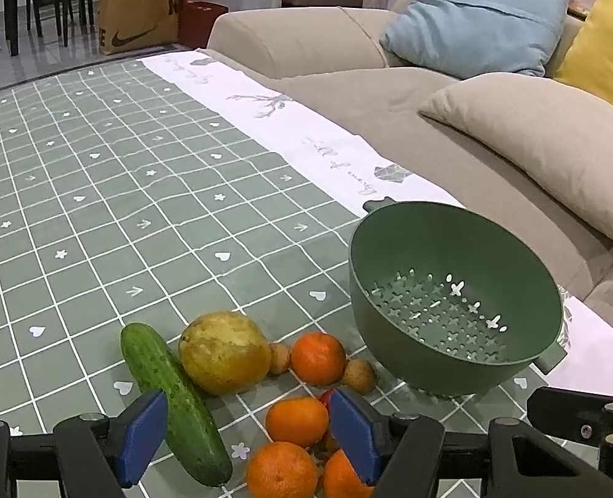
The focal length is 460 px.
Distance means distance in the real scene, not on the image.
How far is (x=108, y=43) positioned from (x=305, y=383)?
8.307 ft

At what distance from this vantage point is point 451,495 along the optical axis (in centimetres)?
29.3

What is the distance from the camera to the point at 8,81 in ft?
6.626

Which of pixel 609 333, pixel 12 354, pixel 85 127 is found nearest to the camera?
pixel 12 354

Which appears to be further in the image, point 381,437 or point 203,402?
point 203,402

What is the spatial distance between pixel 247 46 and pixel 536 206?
729mm

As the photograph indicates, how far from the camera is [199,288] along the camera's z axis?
0.423m

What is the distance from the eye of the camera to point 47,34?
2764 mm

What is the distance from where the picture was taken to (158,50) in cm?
234.9

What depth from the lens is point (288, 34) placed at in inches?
39.84

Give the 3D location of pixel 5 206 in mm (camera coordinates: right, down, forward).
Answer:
(-375, -62, 489)

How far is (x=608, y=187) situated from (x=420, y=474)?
660mm

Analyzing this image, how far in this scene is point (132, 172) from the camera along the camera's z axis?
1.864ft

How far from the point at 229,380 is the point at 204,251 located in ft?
0.618

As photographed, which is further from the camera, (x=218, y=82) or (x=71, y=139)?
(x=218, y=82)

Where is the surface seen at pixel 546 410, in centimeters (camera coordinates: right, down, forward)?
(9.6, 6.0, 15.5)

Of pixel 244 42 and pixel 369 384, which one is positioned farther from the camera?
pixel 244 42

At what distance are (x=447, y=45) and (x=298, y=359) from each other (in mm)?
983

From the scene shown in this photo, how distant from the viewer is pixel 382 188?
23.77 inches

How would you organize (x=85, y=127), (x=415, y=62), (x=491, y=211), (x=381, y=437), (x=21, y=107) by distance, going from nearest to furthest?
(x=381, y=437)
(x=491, y=211)
(x=85, y=127)
(x=21, y=107)
(x=415, y=62)

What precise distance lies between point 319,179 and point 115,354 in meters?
0.353

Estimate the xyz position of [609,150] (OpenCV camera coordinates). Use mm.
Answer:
(505, -171, 629)

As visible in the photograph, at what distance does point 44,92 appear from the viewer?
779mm
